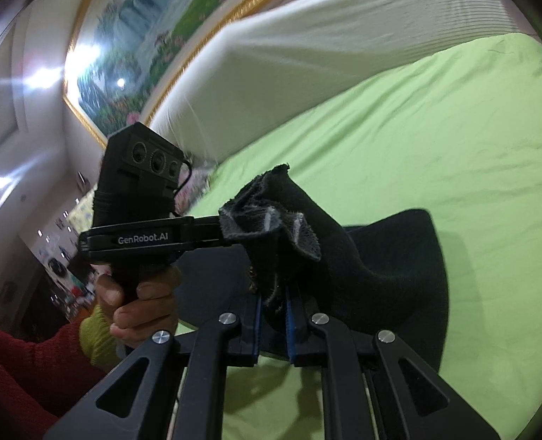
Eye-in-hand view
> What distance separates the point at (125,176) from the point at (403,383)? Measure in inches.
7.8 inches
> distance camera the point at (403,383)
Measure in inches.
1.7 inches
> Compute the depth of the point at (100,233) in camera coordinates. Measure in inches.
4.2 inches
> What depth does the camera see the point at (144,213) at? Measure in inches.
6.3 inches
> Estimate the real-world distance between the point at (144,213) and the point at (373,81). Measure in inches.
20.9 inches
